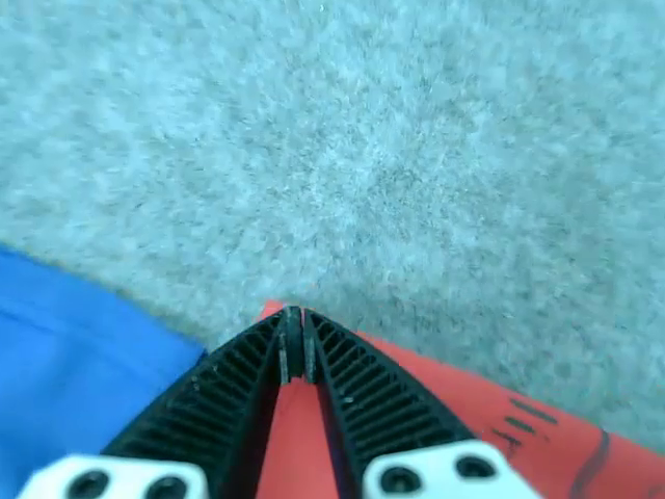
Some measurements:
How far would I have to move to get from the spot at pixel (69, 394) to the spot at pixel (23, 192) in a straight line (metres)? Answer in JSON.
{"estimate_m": 0.070}
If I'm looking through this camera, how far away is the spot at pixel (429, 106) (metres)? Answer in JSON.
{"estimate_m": 0.170}
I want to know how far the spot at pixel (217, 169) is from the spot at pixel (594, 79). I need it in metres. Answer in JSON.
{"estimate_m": 0.141}
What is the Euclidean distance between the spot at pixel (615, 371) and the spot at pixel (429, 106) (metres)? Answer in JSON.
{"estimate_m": 0.113}
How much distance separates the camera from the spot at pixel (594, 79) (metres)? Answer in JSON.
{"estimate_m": 0.174}
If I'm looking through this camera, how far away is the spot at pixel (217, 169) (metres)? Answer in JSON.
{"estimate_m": 0.165}
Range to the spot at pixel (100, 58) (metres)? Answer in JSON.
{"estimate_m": 0.168}
